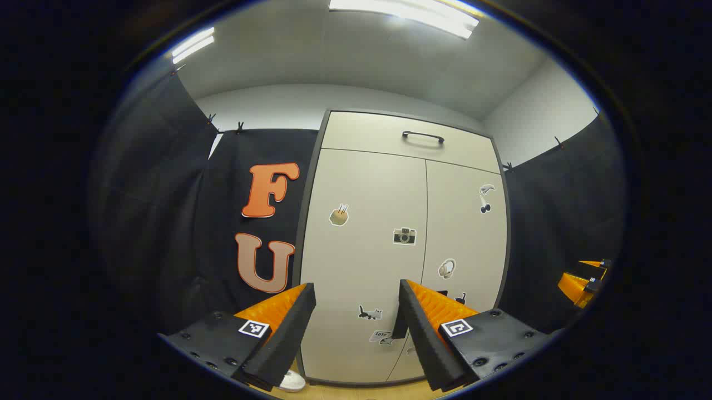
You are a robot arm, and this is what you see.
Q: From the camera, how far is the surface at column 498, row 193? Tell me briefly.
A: Along the camera's viewing axis, the surface at column 498, row 193 is 37.4 cm out.
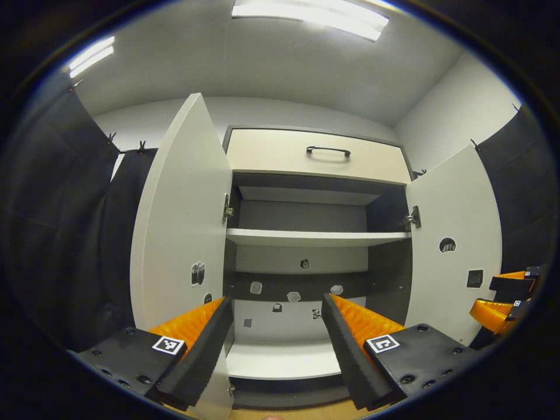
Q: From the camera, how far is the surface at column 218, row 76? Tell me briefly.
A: Along the camera's viewing axis, the surface at column 218, row 76 is 130.3 cm out.
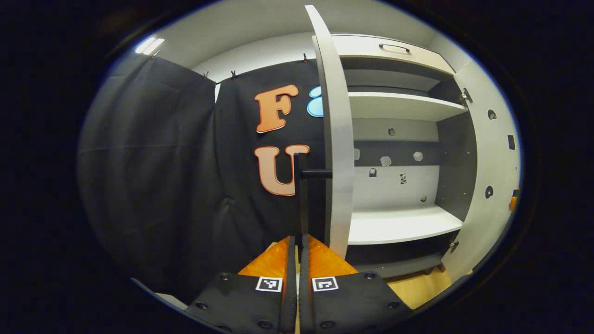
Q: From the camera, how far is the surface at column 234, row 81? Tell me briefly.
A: Along the camera's viewing axis, the surface at column 234, row 81 is 68.1 cm out.
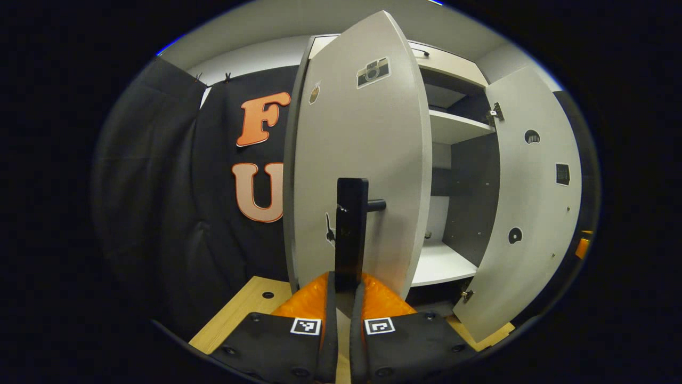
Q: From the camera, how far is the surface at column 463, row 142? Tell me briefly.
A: Along the camera's viewing axis, the surface at column 463, row 142 is 38.9 cm out.
